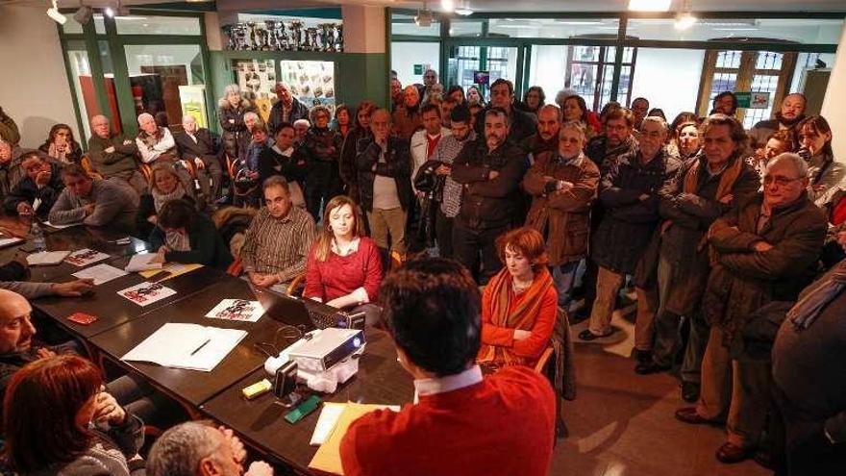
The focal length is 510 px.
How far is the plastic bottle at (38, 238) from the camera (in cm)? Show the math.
Endpoints: (37, 223), (37, 251)
True span ≈ 22.3 cm
Apparent span = 251 − 223 = 28 px
Depth = focal length × true span / apparent span = 510 × 22.3 / 28 = 406.2 cm
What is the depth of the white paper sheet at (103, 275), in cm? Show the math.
Endpoints: (73, 276), (127, 272)
True span ≈ 35.4 cm
Apparent span = √((127 − 73)² + (276 − 272)²) = 54 px
Depth = focal length × true span / apparent span = 510 × 35.4 / 54 = 334.3 cm
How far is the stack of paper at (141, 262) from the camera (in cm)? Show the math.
Endpoints: (124, 268), (162, 262)
True span ≈ 25.5 cm
Apparent span = √((162 − 124)² + (268 − 262)²) = 38 px
Depth = focal length × true span / apparent span = 510 × 25.5 / 38 = 342.2 cm
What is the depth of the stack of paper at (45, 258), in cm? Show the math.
Endpoints: (26, 257), (67, 256)
True span ≈ 28.3 cm
Apparent span = √((67 − 26)² + (257 − 256)²) = 41 px
Depth = focal length × true span / apparent span = 510 × 28.3 / 41 = 352.0 cm
